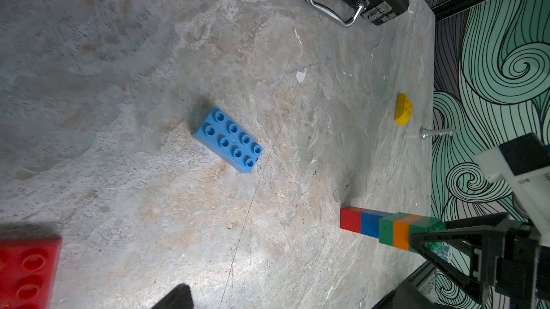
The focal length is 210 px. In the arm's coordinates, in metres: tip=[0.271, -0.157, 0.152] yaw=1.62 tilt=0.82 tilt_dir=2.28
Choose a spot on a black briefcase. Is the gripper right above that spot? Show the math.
Black briefcase: at (378, 1)
Spot straight below the gripper: (199, 227)
Error right in the picture ≈ 0.263 m
Error up in the picture ≈ 0.307 m
Picture right, in the arm's axes = (cos(yaw), sin(yaw)) = (cos(1.62), sin(1.62)) = (-0.049, 0.999)
Picture up, in the arm's axes = (-sin(yaw), cos(yaw)) = (-0.999, -0.049)
Move = error right × picture right + error up × picture up = 0.263 × (-0.049, 0.999) + 0.307 × (-0.999, -0.049) = (-0.320, 0.248) m
Goal = tip + move = (0.271, -0.157) + (-0.320, 0.248) = (-0.049, 0.091) m
Distance to move = √((-0.320)² + 0.248²) = 0.405 m
Lined up (within 0.02 m)? 0.405 ≥ 0.02, so no
